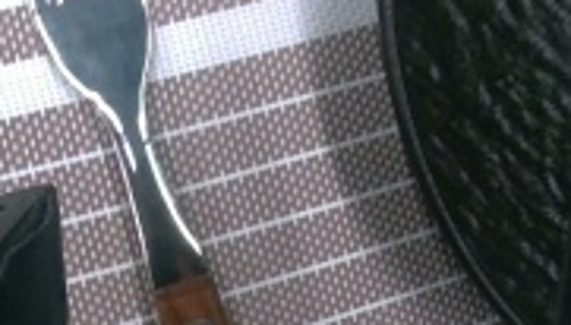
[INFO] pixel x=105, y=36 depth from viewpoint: 0.147 m
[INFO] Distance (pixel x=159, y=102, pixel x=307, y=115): 0.034 m
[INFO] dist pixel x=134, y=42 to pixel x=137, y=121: 0.017 m
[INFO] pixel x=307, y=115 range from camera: 0.158 m
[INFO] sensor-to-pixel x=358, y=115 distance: 0.160 m
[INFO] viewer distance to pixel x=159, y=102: 0.151 m
